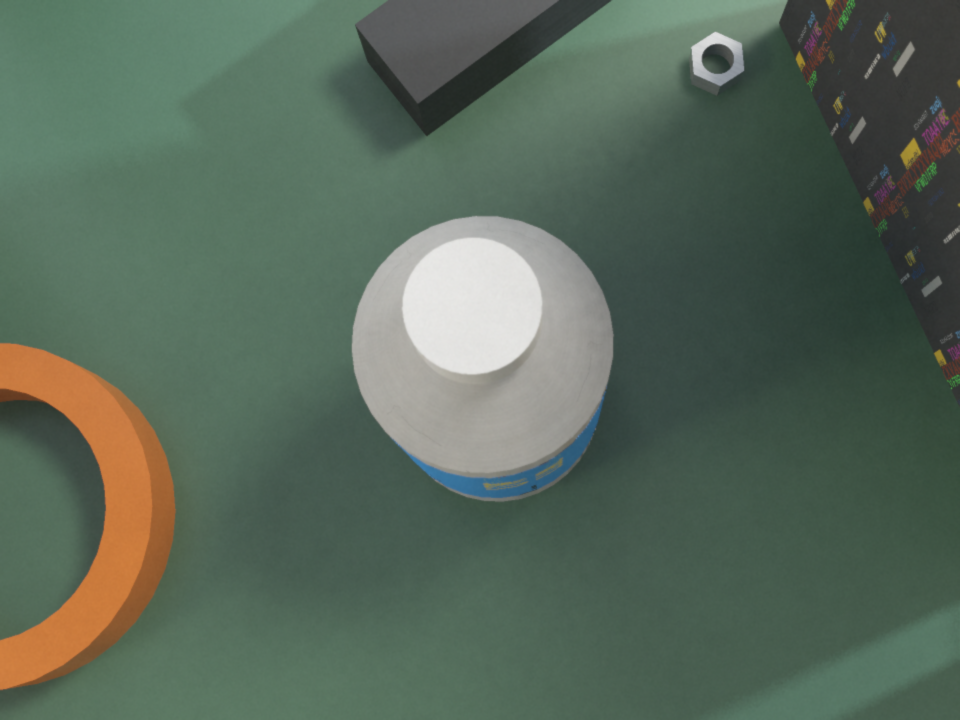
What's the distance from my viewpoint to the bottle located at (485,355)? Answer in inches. 10.9
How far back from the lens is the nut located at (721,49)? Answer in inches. 16.5
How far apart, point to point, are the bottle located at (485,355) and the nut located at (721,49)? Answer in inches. 7.5
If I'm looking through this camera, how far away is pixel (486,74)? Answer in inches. 16.3
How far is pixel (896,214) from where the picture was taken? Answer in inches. 15.3
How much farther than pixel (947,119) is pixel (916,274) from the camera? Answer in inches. 2.4
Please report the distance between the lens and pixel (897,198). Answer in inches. 15.1
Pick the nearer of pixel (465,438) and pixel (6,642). pixel (465,438)
